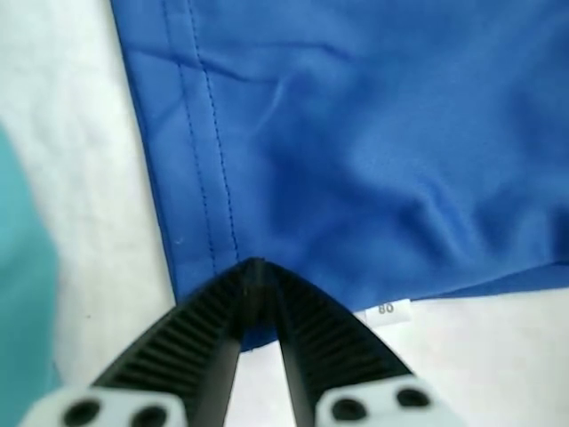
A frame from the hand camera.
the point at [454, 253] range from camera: 118 mm
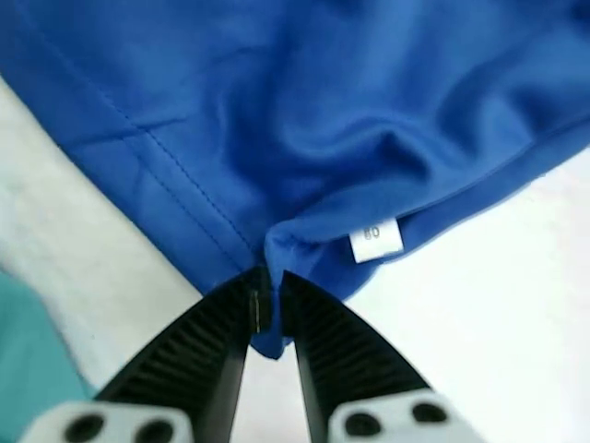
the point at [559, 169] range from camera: 124 mm
